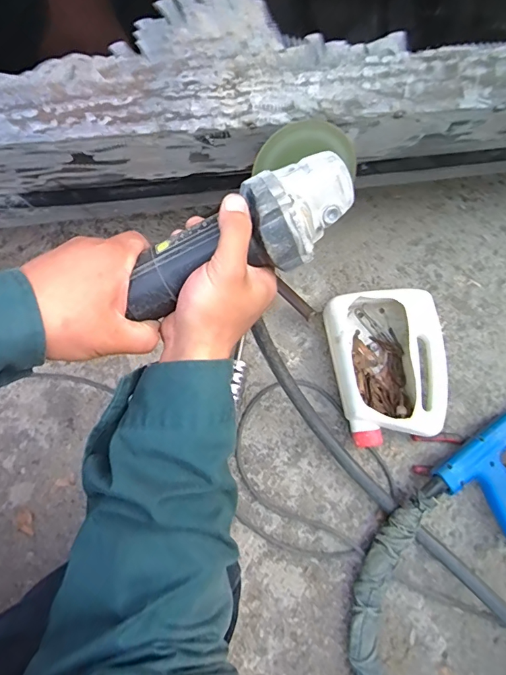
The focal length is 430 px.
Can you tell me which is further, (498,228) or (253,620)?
(498,228)

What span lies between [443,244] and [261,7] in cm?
63.9

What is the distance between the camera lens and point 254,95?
33.3 centimetres

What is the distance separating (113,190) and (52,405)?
415 millimetres

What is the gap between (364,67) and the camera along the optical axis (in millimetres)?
321

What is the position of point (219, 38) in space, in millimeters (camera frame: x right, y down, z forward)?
(-23, -212, 288)

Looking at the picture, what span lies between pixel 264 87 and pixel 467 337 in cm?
59.4

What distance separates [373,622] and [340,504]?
5.80 inches

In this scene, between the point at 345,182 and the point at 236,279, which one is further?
the point at 345,182

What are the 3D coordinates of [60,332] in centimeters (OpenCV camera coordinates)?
(-13.0, -0.5, 29.4)

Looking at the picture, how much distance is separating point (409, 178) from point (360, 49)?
0.812ft

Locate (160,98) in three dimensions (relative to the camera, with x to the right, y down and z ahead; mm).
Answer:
(-73, -190, 327)

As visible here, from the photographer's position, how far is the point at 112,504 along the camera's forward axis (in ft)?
1.054

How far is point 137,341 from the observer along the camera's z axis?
329mm

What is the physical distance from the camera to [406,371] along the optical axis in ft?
2.348

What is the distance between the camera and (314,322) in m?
0.759

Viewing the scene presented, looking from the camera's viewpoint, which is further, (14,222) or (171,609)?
(14,222)

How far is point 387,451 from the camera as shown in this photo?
2.321 feet

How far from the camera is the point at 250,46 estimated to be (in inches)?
11.64

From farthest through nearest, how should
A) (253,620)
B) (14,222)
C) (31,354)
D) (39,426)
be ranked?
(39,426) → (253,620) → (14,222) → (31,354)

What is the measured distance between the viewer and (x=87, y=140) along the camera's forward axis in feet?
1.157

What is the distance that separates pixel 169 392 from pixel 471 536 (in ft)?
1.928

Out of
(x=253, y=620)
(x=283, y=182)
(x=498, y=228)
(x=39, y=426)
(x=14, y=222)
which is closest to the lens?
(x=283, y=182)
